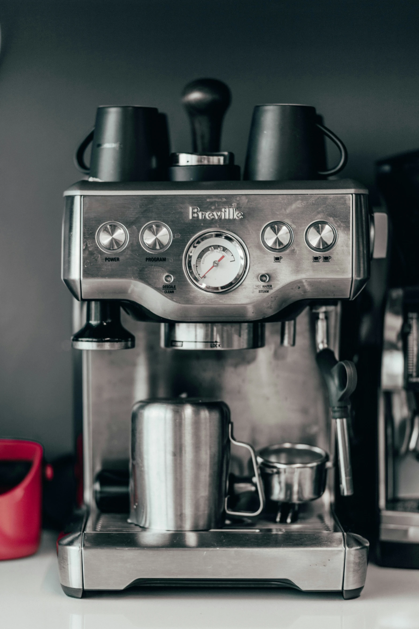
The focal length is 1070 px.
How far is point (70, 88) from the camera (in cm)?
112.9
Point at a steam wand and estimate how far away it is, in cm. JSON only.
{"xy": [337, 399], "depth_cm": 88.7}
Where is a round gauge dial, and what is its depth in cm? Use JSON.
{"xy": [216, 261], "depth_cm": 87.5}
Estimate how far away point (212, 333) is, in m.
0.908
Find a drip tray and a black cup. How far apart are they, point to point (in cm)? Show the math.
Drip tray: at (214, 555), depth ≈ 87.4 cm
Black cup: at (288, 144), depth ≈ 90.6 cm
Difference across the image ≈ 34.7 cm
Depth difference = 90.6 - 87.4 = 3.2 cm
Total distance = √(difference across the image² + depth difference²) = √(34.7² + 3.2²) = 34.8 cm
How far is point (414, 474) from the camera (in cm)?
100.2
